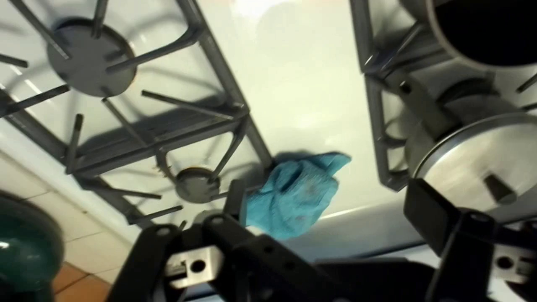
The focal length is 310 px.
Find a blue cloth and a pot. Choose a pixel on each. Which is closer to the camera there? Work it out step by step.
Blue cloth: at (286, 206), depth ≈ 42.1 cm
Pot: at (481, 28), depth ≈ 27.3 cm
Depths: 27.3 < 42.1
Closer to the camera: pot
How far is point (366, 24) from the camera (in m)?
0.32
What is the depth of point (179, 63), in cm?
33.9
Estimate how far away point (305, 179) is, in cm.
41.0
